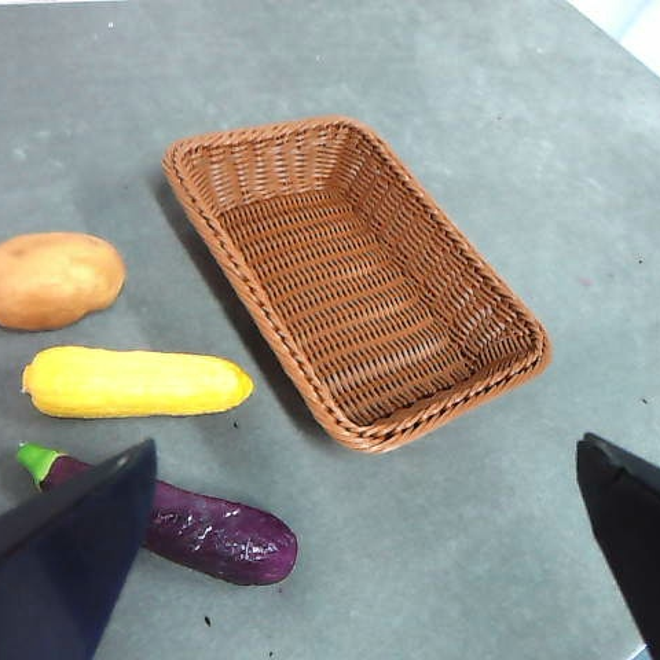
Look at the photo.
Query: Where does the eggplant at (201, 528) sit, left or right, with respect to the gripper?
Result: Left
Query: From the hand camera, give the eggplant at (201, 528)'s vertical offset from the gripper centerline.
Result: Down: 14.8cm
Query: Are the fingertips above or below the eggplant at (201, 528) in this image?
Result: Above
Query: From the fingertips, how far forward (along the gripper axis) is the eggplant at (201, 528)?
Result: 16.6cm
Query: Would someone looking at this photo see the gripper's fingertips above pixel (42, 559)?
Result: Yes
